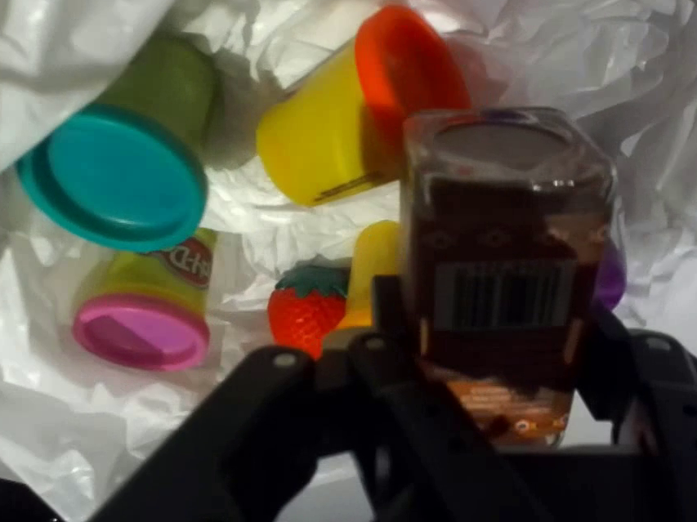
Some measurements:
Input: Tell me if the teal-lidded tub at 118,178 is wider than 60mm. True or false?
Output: False
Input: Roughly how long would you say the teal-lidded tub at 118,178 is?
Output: 61mm
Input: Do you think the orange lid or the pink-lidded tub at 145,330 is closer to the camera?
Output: The orange lid
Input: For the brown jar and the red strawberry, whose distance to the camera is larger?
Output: The red strawberry
